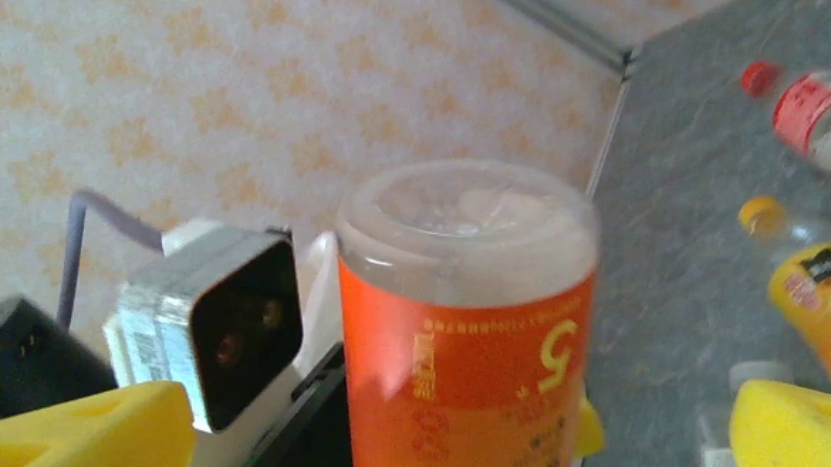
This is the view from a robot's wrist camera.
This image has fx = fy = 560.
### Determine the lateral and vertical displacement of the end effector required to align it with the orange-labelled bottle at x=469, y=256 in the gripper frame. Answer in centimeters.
right: 0.1, up: 1.8

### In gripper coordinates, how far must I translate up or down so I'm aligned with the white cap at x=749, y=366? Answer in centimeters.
down: 19.6

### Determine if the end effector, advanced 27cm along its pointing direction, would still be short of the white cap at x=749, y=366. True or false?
false

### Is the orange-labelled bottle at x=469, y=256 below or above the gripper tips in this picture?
above

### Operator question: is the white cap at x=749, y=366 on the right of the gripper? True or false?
true

